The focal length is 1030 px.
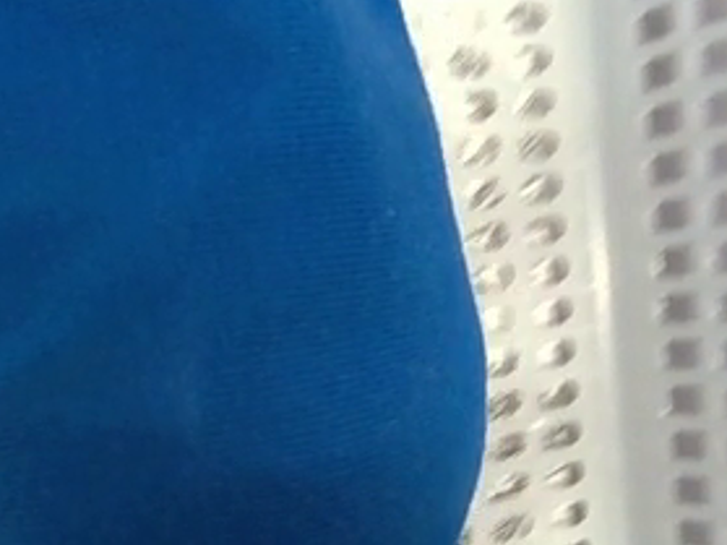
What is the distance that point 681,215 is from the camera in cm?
24.0

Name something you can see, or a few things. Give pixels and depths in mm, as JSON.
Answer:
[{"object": "royal-blue t-shirt", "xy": [147, 238], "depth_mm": 82}]

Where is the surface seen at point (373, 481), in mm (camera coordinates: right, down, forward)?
(1, 18, 87)

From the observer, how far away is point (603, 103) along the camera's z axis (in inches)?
9.89

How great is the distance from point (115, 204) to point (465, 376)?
0.04 metres

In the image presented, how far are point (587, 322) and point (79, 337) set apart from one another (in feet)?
0.62

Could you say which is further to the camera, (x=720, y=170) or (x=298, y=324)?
(x=720, y=170)

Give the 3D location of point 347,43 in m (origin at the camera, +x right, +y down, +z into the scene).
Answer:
(-0.002, -0.020, 0.091)

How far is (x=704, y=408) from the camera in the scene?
23.9 cm

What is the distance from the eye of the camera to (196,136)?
84 millimetres

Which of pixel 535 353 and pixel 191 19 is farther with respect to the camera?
pixel 535 353

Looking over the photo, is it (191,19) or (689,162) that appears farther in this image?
(689,162)

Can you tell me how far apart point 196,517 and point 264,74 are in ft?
0.12

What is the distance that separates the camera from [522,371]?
24.4cm

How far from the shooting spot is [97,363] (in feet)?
0.26

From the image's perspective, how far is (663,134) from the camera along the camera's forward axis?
0.24m

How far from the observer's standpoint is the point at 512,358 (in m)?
0.24
